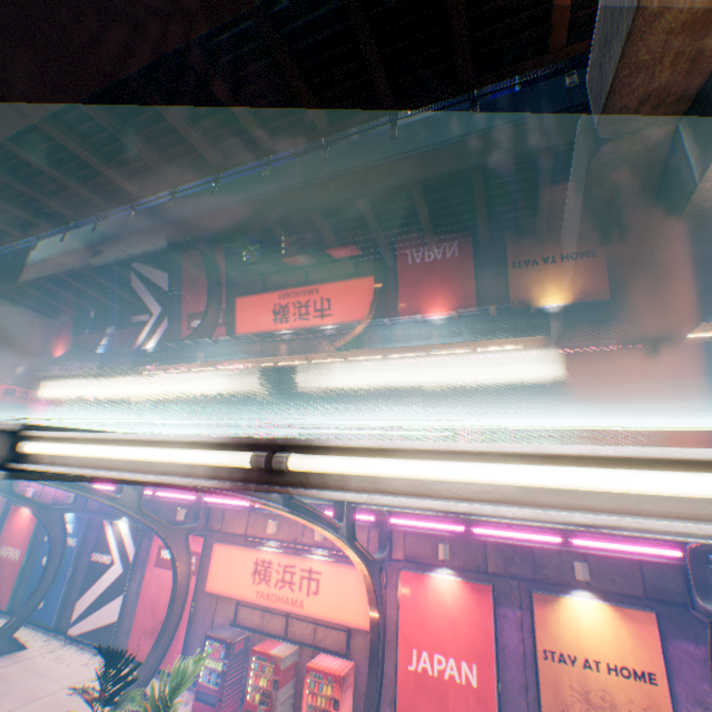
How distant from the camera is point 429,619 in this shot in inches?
395

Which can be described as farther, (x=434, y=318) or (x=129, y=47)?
(x=434, y=318)

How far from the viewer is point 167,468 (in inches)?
84.4

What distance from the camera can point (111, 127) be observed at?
30.9 feet

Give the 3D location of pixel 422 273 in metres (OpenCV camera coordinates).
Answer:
(2.49, -3.12, 13.41)

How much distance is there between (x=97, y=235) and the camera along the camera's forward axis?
55.8 ft

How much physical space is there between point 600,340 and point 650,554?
7.94m

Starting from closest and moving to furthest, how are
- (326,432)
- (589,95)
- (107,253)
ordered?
(589,95), (107,253), (326,432)

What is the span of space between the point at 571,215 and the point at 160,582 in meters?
18.9

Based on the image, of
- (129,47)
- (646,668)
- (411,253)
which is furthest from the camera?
(411,253)

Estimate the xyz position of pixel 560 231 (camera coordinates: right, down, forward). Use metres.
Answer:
(6.82, -4.15, 11.90)

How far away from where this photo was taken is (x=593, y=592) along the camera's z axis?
9.03 m

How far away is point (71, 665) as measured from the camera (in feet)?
41.9

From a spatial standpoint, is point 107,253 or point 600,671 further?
point 107,253

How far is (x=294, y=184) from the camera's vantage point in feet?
41.4

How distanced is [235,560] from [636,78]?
16.5m

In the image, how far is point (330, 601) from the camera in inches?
436

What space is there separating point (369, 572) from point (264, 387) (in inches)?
1357

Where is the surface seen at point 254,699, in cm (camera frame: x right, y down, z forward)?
(-295, 993, 1030)

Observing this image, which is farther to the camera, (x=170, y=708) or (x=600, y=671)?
(x=600, y=671)

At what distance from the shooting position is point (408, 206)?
1188 centimetres

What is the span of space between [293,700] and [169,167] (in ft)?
54.2

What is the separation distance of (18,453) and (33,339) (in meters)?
24.4
